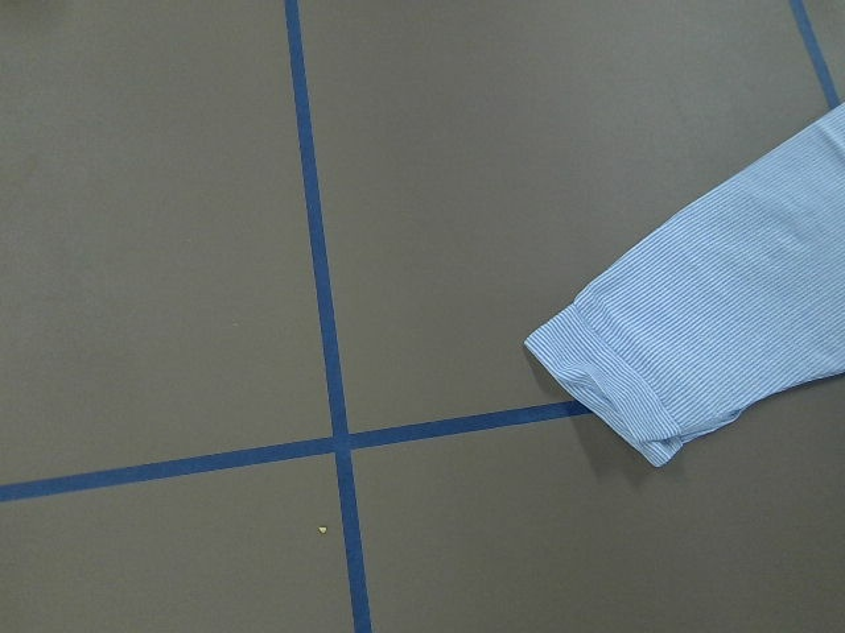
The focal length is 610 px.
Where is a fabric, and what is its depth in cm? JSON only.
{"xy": [717, 315], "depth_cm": 41.6}
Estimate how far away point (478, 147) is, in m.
0.45
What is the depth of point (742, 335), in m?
0.41
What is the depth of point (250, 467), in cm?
38.4
